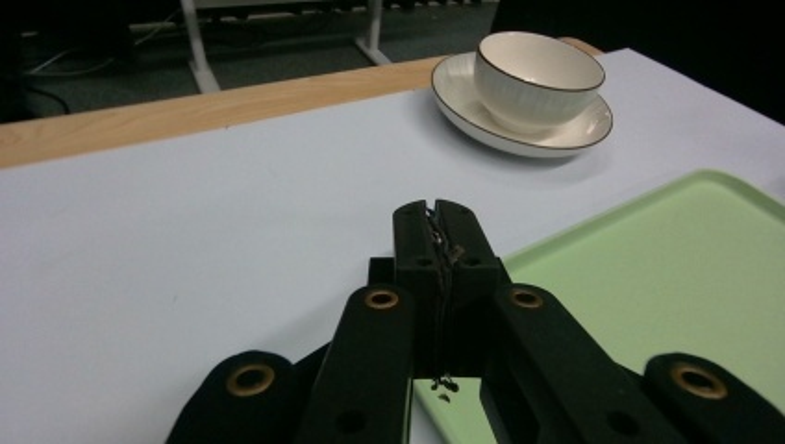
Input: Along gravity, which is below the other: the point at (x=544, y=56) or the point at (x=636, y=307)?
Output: The point at (x=636, y=307)
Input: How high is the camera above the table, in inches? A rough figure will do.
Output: Roughly 8 inches
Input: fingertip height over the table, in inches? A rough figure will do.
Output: Roughly 5 inches
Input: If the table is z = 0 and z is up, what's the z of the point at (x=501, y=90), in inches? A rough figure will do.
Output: Roughly 2 inches
